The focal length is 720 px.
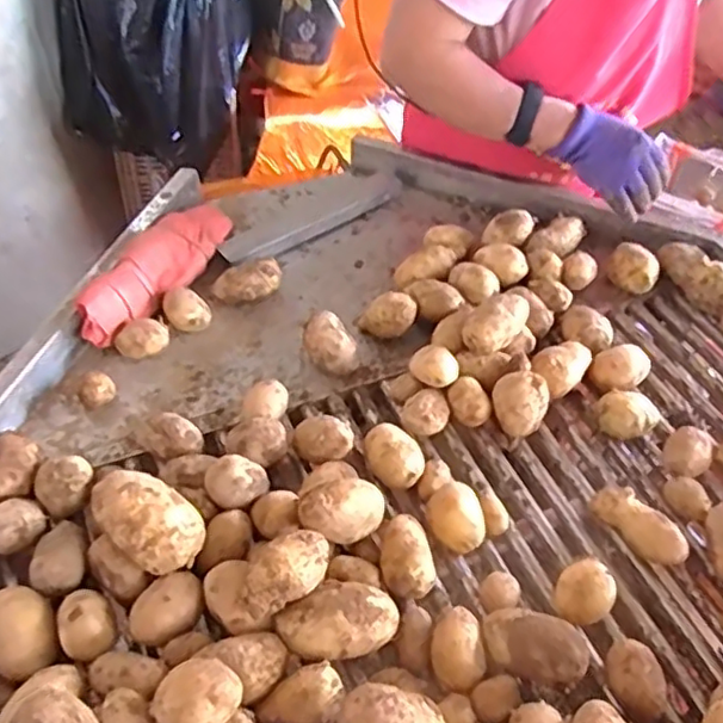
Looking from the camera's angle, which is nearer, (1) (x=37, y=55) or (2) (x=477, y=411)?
(2) (x=477, y=411)

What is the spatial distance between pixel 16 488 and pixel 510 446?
51.4 centimetres

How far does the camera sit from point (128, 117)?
1.728 metres

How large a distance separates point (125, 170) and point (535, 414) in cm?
141.8

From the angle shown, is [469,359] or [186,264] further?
[186,264]

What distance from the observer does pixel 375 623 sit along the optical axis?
1.949ft

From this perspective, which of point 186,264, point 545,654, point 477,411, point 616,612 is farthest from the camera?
point 186,264

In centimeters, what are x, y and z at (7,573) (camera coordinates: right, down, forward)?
(-33.9, 20.6, 69.0)

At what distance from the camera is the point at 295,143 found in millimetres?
1774

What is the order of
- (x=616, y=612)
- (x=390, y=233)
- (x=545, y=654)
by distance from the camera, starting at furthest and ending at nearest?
(x=390, y=233)
(x=616, y=612)
(x=545, y=654)

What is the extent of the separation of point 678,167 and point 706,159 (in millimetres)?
62

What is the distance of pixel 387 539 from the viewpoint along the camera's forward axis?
26.34 inches

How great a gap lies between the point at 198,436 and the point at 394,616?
29.5cm

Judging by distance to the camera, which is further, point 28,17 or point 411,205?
point 28,17

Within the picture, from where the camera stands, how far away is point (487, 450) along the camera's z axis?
79.0cm

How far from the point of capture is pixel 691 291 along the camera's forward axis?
94.6 cm

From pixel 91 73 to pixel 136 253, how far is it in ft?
2.926

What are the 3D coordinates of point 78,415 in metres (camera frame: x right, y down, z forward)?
(-0.320, 0.065, 0.826)

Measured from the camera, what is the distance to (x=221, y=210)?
42.74 inches

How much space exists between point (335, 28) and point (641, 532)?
1501 mm

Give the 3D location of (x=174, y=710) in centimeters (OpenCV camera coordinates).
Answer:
(-13.4, 25.3, 50.3)

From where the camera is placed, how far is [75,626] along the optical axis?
23.30 inches

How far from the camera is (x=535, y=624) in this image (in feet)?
1.908
